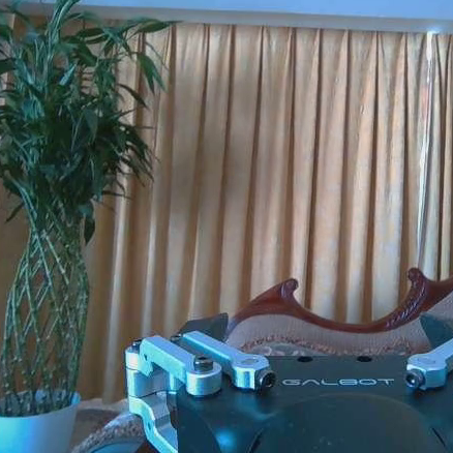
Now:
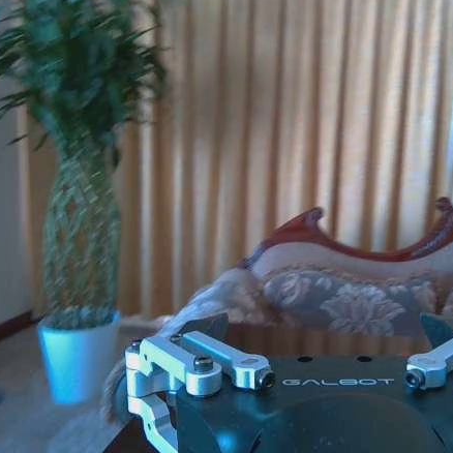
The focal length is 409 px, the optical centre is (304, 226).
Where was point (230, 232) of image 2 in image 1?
[202, 306]
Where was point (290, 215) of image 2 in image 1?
[264, 287]
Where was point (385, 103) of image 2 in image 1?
[355, 180]
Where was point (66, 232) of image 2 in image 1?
[29, 306]
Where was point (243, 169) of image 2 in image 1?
[218, 242]
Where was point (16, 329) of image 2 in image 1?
out of view
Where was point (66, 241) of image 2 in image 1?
[28, 316]
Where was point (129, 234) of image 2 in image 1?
[96, 309]
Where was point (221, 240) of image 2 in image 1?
[193, 314]
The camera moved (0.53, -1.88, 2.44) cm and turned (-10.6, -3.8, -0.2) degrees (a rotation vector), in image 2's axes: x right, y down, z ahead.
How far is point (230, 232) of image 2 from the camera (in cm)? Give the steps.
Same point in image 1: (202, 306)
Lens distortion: small
With the camera's turn undone = (202, 306) rotated by (10.6, 3.8, 0.2) degrees = (232, 228)
Parallax in y = 228 - 232 = -4 px, too small to triangulate
Depth by eye: about 245.5 cm
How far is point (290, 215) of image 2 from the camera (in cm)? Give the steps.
Same point in image 1: (264, 287)
Lens distortion: small
With the camera's turn undone = (264, 287) rotated by (10.6, 3.8, 0.2) degrees = (292, 211)
Parallax in y = 211 - 215 = -4 px, too small to triangulate
Depth by eye: about 236.8 cm
